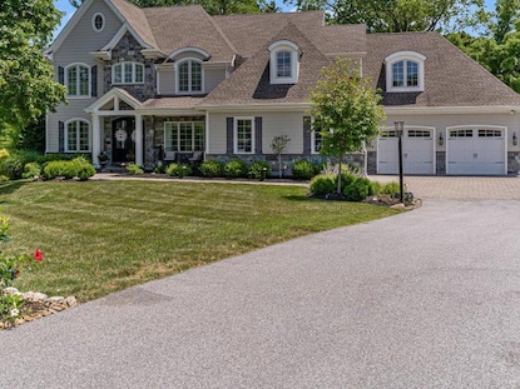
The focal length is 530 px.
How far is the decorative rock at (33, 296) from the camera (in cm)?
571.9
